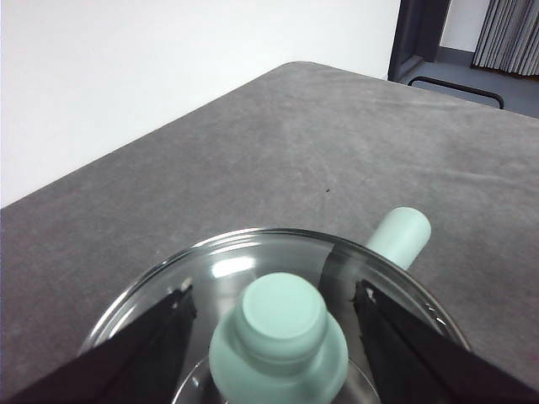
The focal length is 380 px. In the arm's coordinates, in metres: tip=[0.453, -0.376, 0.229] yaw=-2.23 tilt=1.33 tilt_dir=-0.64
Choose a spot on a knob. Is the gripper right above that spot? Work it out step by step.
Knob: pixel (279, 342)
Spot straight below the gripper: (279, 299)
Gap right in the picture ≈ 0.000 m
Gap up in the picture ≈ -0.014 m
Picture right, in the arm's axes = (cos(yaw), sin(yaw)) = (cos(-2.23), sin(-2.23)) = (-0.612, -0.790)
Picture up, in the arm's axes = (-sin(yaw), cos(yaw)) = (0.790, -0.612)
Move = gap right × picture right + gap up × picture up = 0.000 × (-0.612, -0.790) + (-0.014) × (0.790, -0.612) = (-0.011, 0.009) m
Target = tip + move = (0.453, -0.376) + (-0.011, 0.009) = (0.442, -0.367) m
Length of the move = √((-0.011)² + 0.009²) = 0.014 m
Lined up (within 0.02 m)? 0.014 < 0.02, so yes
